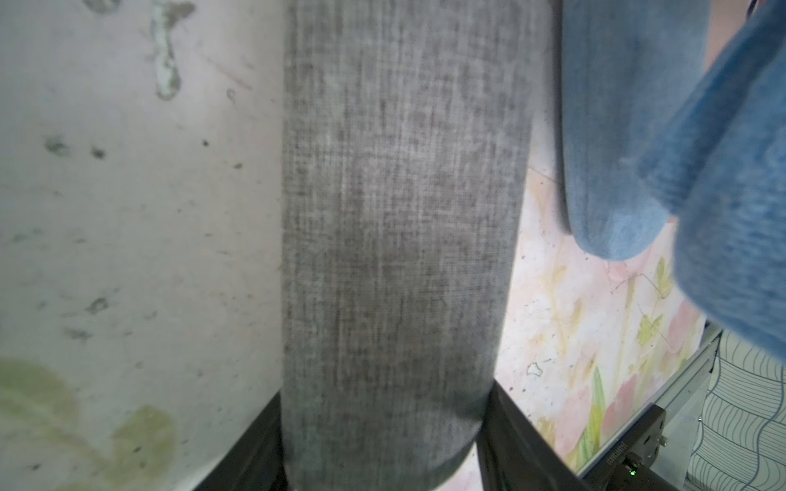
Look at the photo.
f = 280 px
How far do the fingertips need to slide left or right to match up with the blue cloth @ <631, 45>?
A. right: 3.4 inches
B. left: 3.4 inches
A.
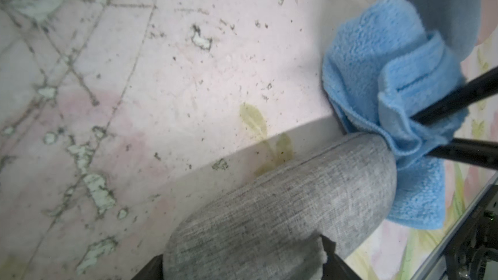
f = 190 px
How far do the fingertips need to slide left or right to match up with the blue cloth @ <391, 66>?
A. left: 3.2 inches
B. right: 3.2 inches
B.
